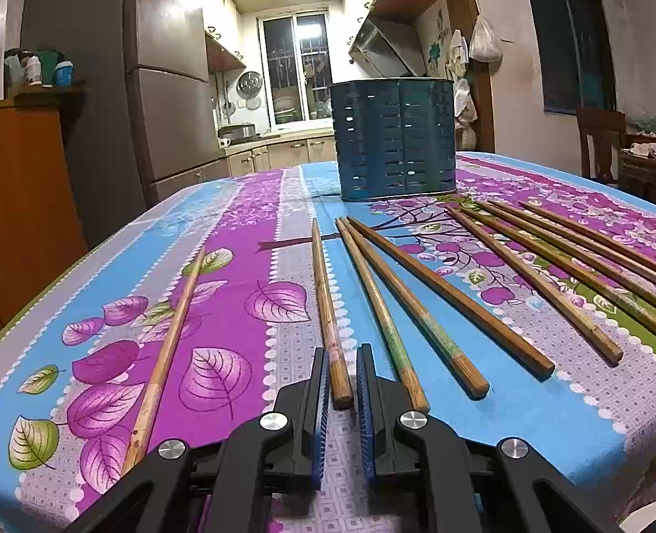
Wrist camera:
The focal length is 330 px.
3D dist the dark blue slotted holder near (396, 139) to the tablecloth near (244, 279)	24 cm.
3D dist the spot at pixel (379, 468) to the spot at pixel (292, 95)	389 cm.
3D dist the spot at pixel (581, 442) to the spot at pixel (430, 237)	20 cm.
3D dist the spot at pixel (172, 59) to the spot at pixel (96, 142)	38 cm.
